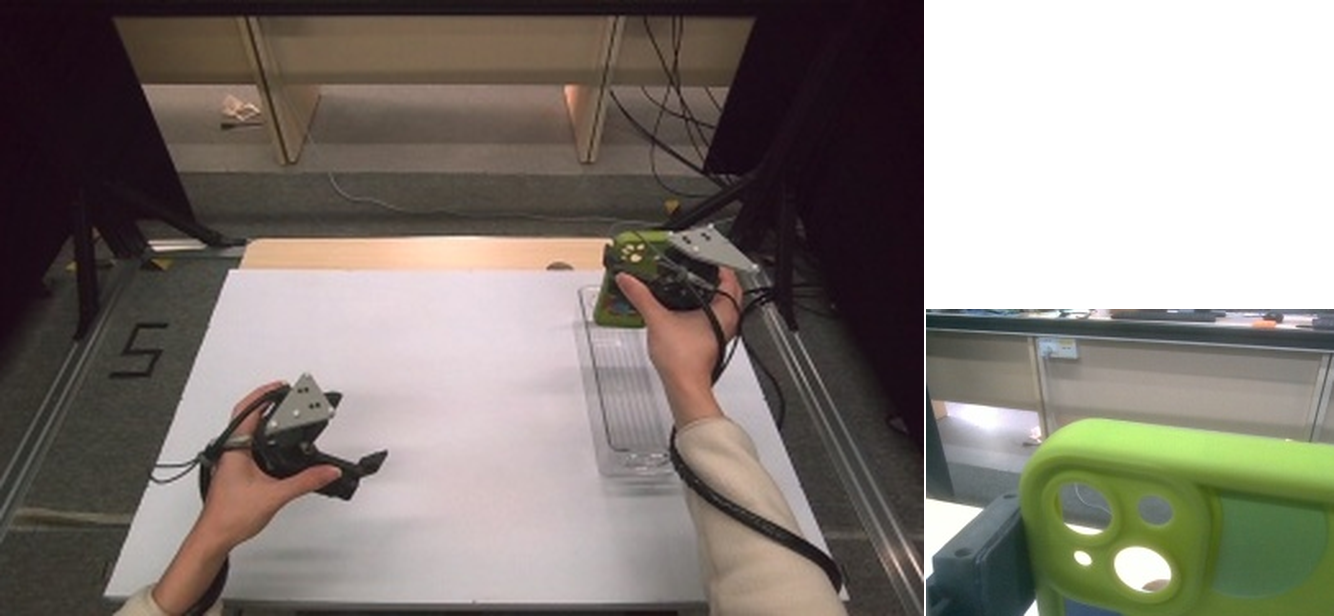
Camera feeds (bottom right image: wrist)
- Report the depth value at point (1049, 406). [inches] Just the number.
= 67.9
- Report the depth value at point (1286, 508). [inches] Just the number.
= 2.6
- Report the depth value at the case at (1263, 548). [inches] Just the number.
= 2.7
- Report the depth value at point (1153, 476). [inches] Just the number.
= 2.7
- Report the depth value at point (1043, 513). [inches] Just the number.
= 3.1
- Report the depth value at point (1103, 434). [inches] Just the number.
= 3.0
